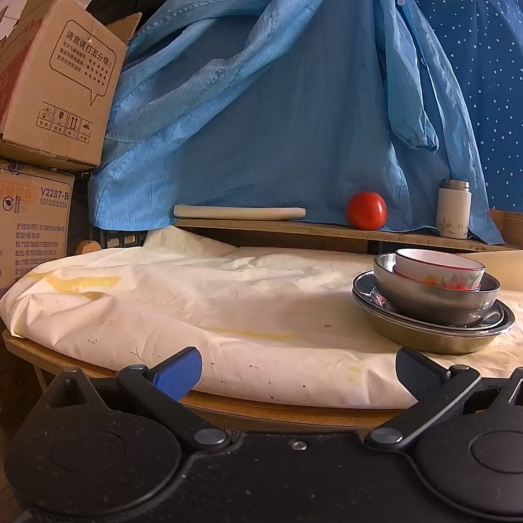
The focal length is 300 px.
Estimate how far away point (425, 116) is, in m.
0.38
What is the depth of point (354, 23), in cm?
42.1
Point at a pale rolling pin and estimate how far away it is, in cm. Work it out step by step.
Location: (182, 211)
Edges: (173, 211), (305, 214)
Apparent span = sqrt((305 - 173)^2 + (214 - 211)^2) = 132 px
True span ≈ 23.4 cm
Distance = focal length * true span / apparent span = 300 * 23.4 / 132 = 53.2 cm
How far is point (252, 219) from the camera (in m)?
0.51
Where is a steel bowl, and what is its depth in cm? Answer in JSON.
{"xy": [419, 300], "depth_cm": 22.5}
